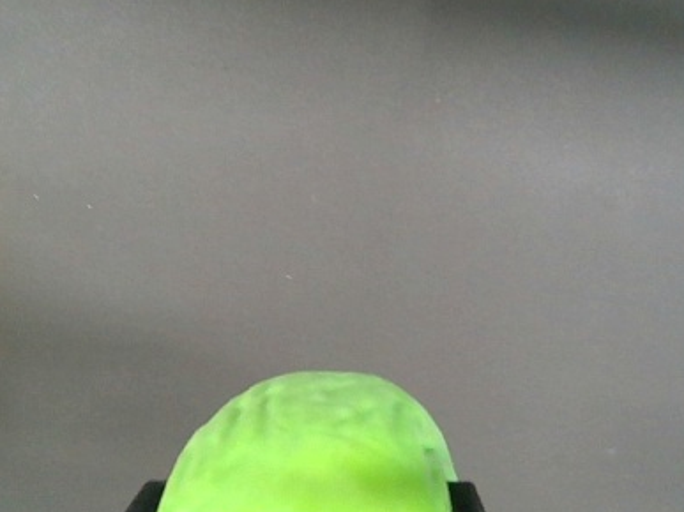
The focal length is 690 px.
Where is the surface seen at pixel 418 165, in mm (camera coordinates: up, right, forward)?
(68, 58, 521)

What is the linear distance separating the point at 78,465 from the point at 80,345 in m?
0.103

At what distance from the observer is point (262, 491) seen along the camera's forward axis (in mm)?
143

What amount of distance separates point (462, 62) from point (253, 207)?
190 millimetres

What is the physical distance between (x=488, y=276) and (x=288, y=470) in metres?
0.401

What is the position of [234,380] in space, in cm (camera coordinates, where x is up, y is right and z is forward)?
(-10.0, -8.6, 54.6)

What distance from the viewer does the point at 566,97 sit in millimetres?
511

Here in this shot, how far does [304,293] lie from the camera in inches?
21.08

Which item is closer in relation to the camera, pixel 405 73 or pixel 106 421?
pixel 405 73

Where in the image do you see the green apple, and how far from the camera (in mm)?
(303, 507), 139 mm

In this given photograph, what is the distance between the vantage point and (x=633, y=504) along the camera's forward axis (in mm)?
544

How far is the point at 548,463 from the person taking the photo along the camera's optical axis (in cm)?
54.3

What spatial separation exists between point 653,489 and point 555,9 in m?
0.383

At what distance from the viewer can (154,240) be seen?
53.6cm

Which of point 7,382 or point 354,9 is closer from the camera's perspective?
point 354,9

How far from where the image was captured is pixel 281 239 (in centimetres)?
53.2

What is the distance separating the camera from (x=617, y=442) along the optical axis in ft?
1.767
